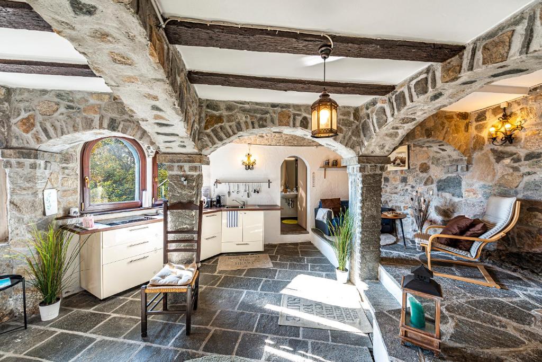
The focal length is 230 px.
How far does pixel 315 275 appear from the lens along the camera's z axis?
3318 mm

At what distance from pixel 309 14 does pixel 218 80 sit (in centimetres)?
99

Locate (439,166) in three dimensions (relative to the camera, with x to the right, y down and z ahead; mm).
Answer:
(3070, -261, 4113)

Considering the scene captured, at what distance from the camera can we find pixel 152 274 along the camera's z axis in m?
3.13

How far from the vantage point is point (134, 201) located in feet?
11.9

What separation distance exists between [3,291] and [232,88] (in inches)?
123

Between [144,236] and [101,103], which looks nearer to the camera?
[101,103]

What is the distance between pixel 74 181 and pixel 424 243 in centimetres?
473

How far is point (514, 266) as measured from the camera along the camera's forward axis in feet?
9.29

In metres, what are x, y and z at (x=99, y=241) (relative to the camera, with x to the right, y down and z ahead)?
(-1.97, 0.70, 2.60)

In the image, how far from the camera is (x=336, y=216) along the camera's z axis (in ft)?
15.3

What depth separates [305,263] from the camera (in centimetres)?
379

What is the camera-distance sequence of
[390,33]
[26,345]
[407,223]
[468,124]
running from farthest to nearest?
1. [407,223]
2. [468,124]
3. [26,345]
4. [390,33]

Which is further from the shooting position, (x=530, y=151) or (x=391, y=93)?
(x=530, y=151)

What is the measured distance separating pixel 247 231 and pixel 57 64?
3.32m

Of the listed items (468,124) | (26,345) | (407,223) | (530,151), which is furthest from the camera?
(407,223)

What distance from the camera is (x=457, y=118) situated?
3553mm

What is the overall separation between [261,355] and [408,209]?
3.97m

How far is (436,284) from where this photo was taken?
1.35 m

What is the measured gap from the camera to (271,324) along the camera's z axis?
2.26 meters

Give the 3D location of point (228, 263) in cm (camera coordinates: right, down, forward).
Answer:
(-71, 137, 374)

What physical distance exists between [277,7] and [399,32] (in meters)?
0.81
